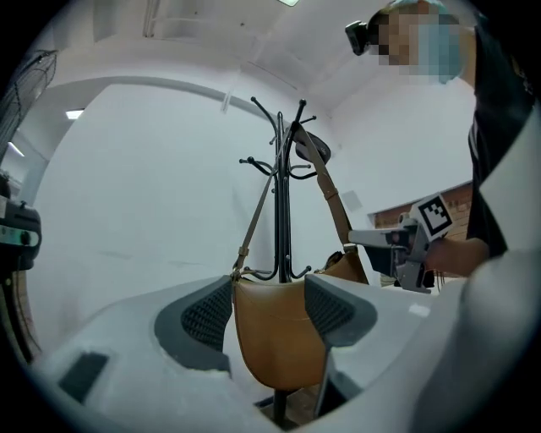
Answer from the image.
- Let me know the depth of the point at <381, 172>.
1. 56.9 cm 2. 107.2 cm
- 2. 107.2 cm
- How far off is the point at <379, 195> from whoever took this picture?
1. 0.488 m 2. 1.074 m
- 2. 1.074 m
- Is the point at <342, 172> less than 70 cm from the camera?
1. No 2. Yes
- 1. No
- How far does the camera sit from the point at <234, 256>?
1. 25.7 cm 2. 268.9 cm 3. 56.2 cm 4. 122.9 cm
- 3. 56.2 cm
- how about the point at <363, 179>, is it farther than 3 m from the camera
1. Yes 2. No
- 2. No
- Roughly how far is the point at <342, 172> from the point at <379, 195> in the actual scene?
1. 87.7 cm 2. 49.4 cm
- 2. 49.4 cm
